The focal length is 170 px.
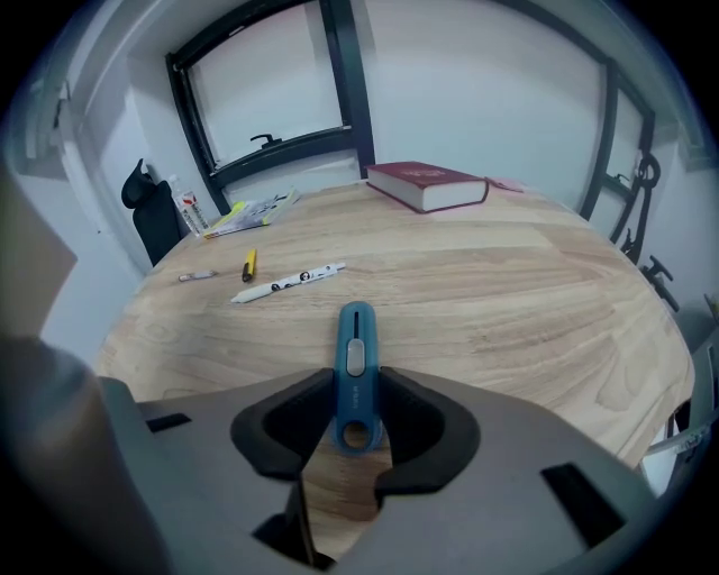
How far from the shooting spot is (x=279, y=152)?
26.78 inches

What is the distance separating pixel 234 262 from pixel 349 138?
0.758m

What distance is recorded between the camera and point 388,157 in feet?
2.300

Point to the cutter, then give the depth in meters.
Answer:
(355, 358), 0.111 meters

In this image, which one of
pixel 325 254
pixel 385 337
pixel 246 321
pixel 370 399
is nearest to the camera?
pixel 370 399

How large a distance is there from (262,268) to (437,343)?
238 mm

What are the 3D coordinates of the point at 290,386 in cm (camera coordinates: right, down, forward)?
(-3.4, 5.4, 7.8)

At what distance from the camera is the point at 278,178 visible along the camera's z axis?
2.648ft

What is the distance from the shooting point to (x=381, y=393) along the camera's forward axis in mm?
98

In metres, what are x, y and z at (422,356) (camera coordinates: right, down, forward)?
(0.049, 0.053, 0.114)

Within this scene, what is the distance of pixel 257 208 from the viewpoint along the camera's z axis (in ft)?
1.436

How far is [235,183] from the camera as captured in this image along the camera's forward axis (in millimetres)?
810

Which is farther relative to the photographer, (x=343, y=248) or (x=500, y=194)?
(x=500, y=194)

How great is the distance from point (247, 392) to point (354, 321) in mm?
84

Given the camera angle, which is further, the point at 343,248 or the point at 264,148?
the point at 264,148

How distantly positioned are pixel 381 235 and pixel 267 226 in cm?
26.8

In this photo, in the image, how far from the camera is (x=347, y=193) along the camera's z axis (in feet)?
1.385

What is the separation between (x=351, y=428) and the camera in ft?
0.317
